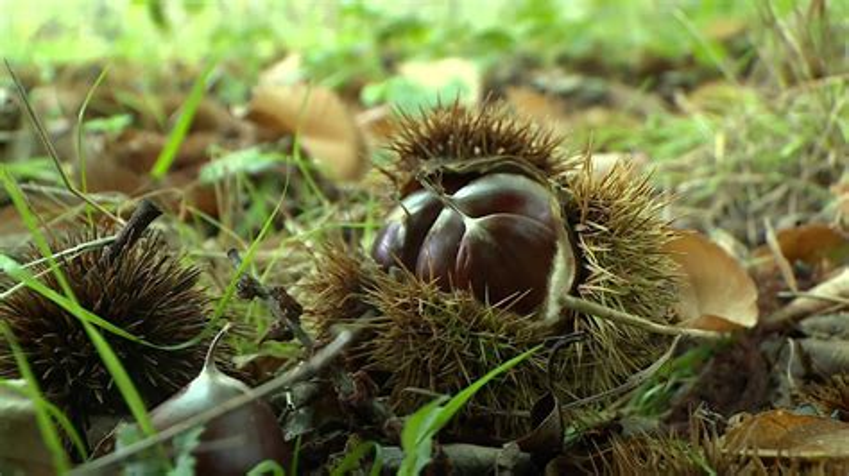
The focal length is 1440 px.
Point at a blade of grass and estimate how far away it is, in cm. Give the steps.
Location: (79, 138)
Edges: (88, 221), (106, 67)
Size in pixels = sqrt((106 - 88)**2 + (221 - 67)**2) = 155 px
Actual size ~ 3.5 cm
Depth = focal length * actual size / size in pixels = 1440 * 3.5 / 155 = 32.5 cm
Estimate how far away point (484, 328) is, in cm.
28.8
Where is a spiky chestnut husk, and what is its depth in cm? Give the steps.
Location: (489, 331)
Edges: (321, 328), (668, 231)
Size in pixels = sqrt((668 - 321)**2 + (328 - 231)**2) = 360 px
Actual size ~ 7.5 cm
Depth = focal length * actual size / size in pixels = 1440 * 7.5 / 360 = 30.0 cm
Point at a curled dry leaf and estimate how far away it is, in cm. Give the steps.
Location: (312, 126)
Edges: (257, 88), (366, 163)
Size in pixels = sqrt((366 - 257)**2 + (163 - 88)**2) = 132 px
Actual size ~ 4.7 cm
Depth = focal length * actual size / size in pixels = 1440 * 4.7 / 132 = 51.3 cm
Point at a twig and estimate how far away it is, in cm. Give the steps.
Location: (622, 319)
Edges: (534, 324), (726, 335)
Size in pixels = sqrt((726 - 534)**2 + (335 - 324)**2) = 192 px
Actual size ~ 3.8 cm
Depth = focal length * actual size / size in pixels = 1440 * 3.8 / 192 = 28.5 cm
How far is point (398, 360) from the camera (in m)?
0.291
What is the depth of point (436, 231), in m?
0.299
